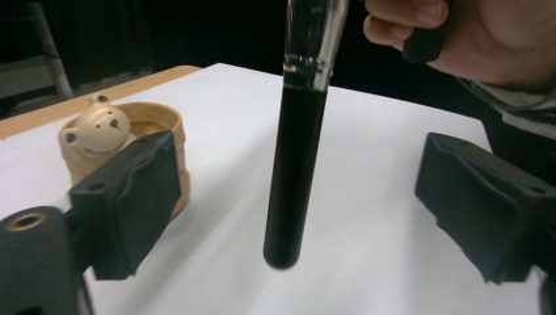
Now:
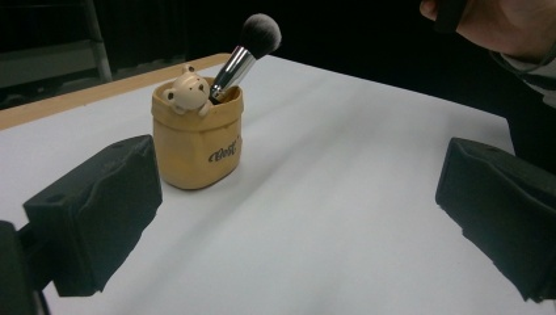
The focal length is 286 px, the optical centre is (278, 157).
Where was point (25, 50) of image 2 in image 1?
out of view
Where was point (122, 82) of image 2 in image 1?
[61, 105]
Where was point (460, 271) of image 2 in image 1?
out of view
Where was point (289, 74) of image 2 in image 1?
[253, 84]
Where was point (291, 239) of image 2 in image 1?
[249, 301]
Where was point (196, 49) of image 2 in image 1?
[161, 60]
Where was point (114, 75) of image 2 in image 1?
[75, 91]
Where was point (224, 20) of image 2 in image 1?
[188, 29]
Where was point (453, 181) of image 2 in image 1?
on the gripper
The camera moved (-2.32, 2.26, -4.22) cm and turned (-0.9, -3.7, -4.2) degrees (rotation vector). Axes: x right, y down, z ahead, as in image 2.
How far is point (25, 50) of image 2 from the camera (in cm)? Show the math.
Match in image 1: out of view, so can't triangulate
Depth ~ 141.2 cm
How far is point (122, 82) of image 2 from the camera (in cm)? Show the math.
Match in image 1: (61, 105)
Lens distortion: small
Corrected for the turn = (61, 105) rotated by (0.9, 3.7, 4.2) degrees = (92, 88)
Parallax in x = 92 - 122 = -30 px
Pixels from centre = 92 - 278 = -186 px
Depth = (focal length * move right - pixels from centre * move ahead) / parallax = (286 * (-2.32) - (-186) * (-4.22)) / (-30) = (-663.52 - 784.92) / (-30) = -1448.44 / (-30) = 48.3 cm
